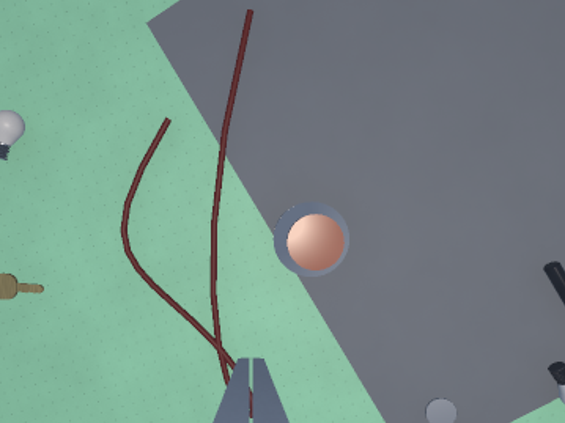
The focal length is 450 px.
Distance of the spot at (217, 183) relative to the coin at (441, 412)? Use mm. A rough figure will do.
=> about 241 mm
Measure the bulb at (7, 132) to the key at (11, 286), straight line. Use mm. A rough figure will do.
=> about 120 mm
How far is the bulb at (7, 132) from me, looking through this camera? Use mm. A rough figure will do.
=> about 322 mm
